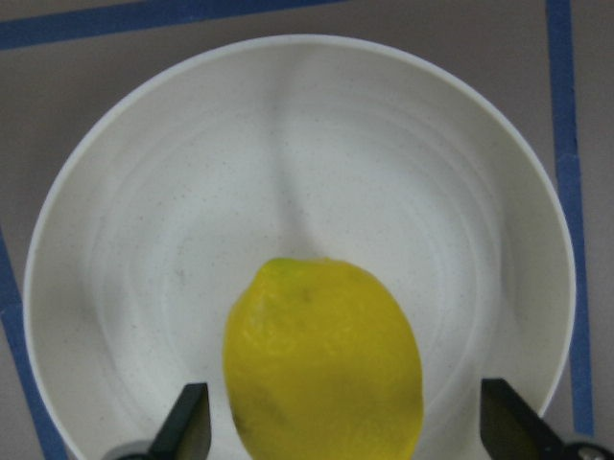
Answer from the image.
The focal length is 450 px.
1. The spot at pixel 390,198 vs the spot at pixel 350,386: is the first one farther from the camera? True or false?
true
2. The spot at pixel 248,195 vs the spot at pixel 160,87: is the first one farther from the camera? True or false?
true
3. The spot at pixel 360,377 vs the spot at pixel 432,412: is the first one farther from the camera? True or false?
false
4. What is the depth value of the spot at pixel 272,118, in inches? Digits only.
6.5
